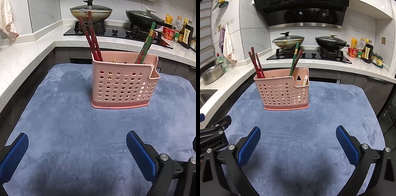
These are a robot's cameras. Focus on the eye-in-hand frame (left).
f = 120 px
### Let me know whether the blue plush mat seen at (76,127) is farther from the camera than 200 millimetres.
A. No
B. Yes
B

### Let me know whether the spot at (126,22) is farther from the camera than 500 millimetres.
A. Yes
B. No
A

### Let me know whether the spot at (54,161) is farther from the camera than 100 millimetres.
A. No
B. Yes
B

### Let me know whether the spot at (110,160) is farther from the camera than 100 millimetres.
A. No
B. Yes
B

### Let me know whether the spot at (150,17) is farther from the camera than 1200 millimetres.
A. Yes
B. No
B

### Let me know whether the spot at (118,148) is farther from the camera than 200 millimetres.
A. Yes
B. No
A

